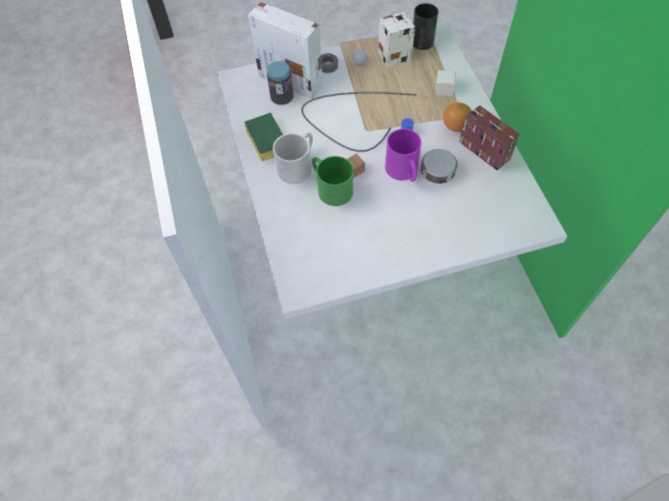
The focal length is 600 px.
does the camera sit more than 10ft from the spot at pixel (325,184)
No
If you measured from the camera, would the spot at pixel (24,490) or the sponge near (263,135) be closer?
Depth-wise, of the spot at pixel (24,490) and the sponge near (263,135), the nearer is the sponge near (263,135).
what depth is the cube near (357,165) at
By my estimate, the cube near (357,165) is 4.7ft from the camera.
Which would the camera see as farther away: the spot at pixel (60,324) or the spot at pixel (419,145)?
Between the spot at pixel (419,145) and the spot at pixel (60,324), the one that lies farther from the camera is the spot at pixel (60,324).
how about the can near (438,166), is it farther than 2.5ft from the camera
Yes
